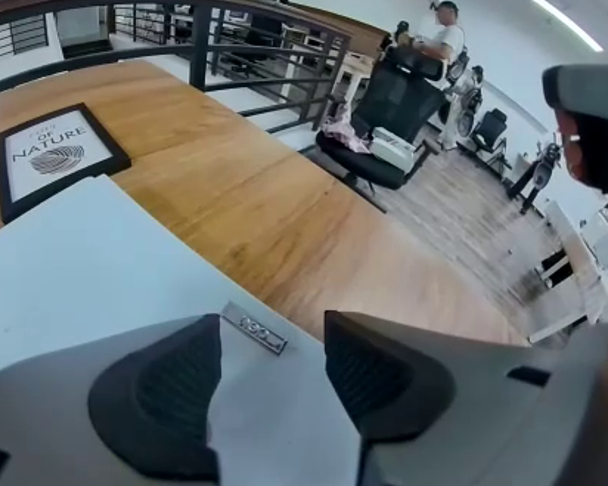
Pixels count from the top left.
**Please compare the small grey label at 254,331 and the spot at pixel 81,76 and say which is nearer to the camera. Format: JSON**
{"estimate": "small grey label at 254,331"}

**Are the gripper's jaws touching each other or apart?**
Apart

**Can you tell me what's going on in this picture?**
A gripper with dark fingertips is held over a wooden table with a pale sheet, a small metallic tag and a framed print on it, in a room with office chairs and people in the background.

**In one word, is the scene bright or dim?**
Bright

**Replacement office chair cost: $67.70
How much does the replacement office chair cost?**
$67.70

